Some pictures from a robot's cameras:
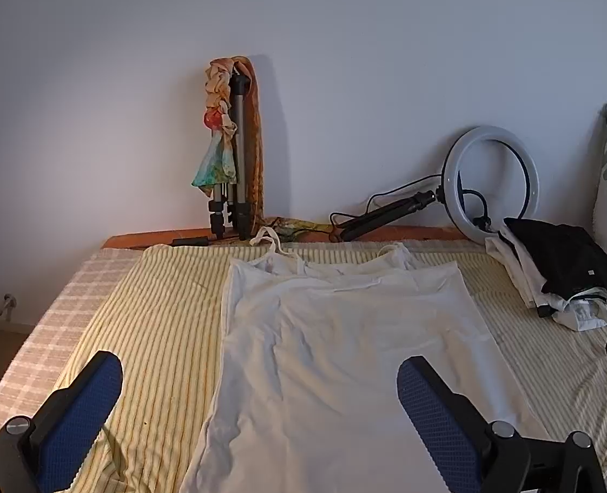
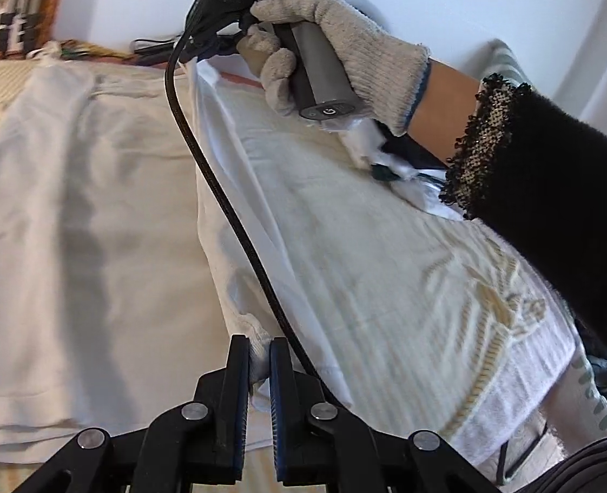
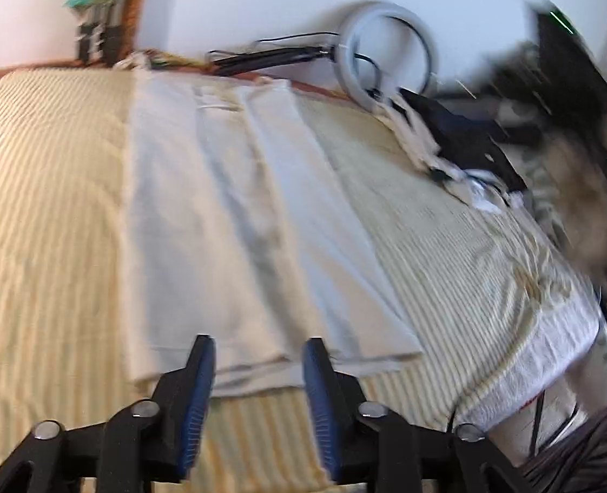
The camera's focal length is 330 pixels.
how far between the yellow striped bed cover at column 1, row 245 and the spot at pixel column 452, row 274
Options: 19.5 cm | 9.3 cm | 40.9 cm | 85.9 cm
40.9 cm
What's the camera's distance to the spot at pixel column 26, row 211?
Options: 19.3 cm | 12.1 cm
19.3 cm
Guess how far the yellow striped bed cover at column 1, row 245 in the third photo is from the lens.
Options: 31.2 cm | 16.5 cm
16.5 cm
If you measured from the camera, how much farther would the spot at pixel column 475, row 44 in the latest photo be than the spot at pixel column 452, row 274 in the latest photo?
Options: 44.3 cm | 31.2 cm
31.2 cm
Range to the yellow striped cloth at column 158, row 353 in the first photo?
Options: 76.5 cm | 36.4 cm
36.4 cm
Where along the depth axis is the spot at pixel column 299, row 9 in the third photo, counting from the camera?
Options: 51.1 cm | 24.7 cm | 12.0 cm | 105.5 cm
51.1 cm
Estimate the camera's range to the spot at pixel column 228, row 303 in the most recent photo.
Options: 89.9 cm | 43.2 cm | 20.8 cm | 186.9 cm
20.8 cm
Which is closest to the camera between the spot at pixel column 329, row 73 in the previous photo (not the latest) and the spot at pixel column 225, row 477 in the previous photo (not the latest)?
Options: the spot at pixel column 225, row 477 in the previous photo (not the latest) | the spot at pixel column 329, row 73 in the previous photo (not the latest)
the spot at pixel column 225, row 477 in the previous photo (not the latest)
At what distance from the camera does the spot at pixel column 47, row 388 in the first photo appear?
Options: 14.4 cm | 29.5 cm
29.5 cm
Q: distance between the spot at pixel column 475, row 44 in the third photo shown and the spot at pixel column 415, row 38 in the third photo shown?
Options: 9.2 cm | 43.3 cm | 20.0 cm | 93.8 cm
20.0 cm
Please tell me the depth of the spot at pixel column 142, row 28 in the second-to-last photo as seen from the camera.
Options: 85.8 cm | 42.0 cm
42.0 cm
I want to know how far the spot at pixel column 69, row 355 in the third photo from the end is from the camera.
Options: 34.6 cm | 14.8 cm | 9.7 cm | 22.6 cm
34.6 cm
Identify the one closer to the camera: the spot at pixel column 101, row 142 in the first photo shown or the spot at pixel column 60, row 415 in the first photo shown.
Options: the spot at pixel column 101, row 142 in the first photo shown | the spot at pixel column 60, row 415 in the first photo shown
the spot at pixel column 60, row 415 in the first photo shown
